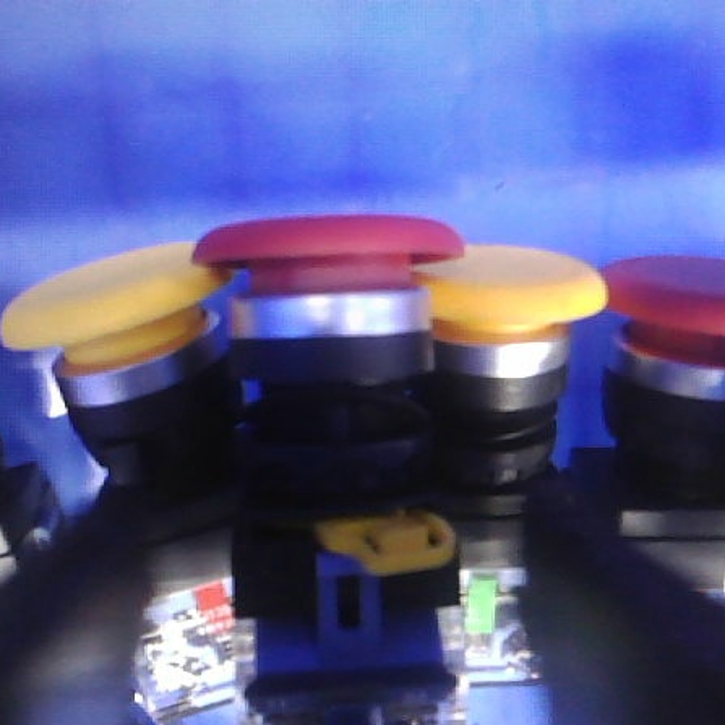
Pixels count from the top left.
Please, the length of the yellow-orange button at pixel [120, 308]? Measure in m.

Approximately 0.036 m.

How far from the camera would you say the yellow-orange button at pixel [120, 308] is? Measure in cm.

Approximately 11.8 cm.

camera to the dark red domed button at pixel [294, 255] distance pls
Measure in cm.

Approximately 9.9 cm.

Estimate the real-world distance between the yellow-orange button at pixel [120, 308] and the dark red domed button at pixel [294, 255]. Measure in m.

Approximately 0.033 m.

